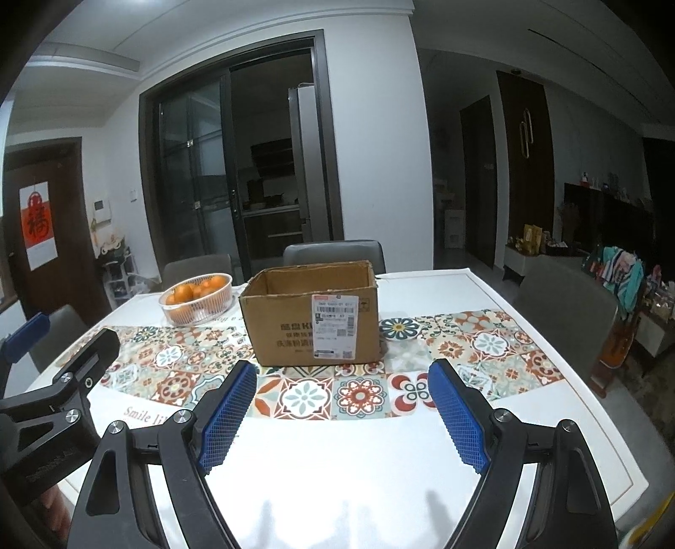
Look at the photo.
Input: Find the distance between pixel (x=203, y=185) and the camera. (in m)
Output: 1.65
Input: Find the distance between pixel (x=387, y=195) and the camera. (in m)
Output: 1.53
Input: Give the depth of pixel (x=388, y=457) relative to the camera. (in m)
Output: 0.28
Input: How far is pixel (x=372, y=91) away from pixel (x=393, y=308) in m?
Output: 1.42
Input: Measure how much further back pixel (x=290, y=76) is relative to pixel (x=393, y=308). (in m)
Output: 1.46
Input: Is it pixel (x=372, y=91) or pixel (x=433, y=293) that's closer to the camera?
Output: pixel (x=433, y=293)
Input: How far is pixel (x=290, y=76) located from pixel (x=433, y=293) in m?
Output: 2.89
